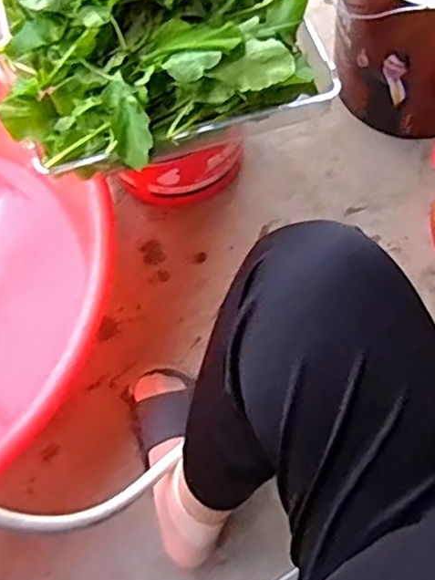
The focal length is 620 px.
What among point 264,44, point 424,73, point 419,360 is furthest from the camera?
point 424,73

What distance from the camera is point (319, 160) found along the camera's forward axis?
105.2 cm

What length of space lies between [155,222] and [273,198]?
19.6 centimetres

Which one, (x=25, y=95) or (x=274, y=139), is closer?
(x=25, y=95)

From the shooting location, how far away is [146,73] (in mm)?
641

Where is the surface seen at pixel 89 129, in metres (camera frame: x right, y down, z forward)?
(-0.134, -0.171, 0.661)

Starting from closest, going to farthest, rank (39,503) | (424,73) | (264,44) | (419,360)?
(419,360), (264,44), (39,503), (424,73)

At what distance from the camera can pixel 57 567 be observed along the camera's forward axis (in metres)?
0.88

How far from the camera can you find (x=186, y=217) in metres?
1.03

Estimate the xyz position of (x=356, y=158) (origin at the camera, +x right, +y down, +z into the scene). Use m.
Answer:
(0.243, -0.231, 1.058)

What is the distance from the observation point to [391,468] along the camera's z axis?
1.622 ft

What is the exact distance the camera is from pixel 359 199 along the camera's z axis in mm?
1000

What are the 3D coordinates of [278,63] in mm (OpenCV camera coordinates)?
(67, -250, 660)

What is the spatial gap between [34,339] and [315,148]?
0.56 m

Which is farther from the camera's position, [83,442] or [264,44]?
[83,442]

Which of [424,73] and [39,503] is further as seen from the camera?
[424,73]

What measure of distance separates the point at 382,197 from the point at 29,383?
0.65 m

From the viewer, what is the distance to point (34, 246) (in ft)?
3.33

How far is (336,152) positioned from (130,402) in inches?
20.68

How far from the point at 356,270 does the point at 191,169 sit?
504 mm

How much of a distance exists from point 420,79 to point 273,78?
0.44m

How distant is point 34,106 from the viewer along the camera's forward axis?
68.9 cm

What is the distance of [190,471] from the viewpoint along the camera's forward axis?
697 millimetres
